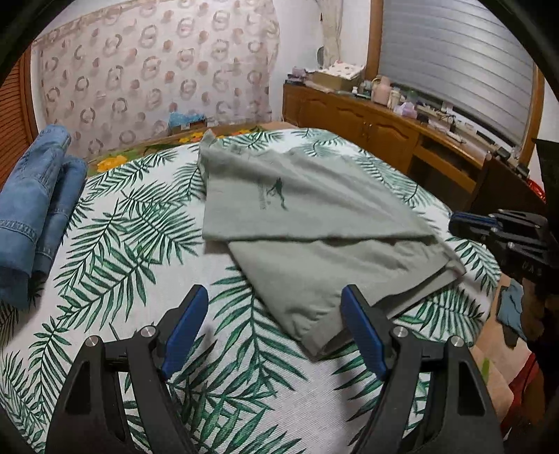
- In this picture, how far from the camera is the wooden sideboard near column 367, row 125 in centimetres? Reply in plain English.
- Close to 135.9 centimetres.
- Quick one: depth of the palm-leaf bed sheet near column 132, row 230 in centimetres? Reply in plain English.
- Its depth is about 20.6 centimetres.
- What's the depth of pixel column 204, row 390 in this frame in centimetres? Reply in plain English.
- The depth is 10.7 centimetres.
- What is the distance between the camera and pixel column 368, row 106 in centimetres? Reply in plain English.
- 127.7 centimetres.
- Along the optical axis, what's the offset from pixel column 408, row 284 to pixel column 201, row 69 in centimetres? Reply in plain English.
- That's about 136.8 centimetres.
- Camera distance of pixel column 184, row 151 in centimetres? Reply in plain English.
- Close to 35.0 centimetres.
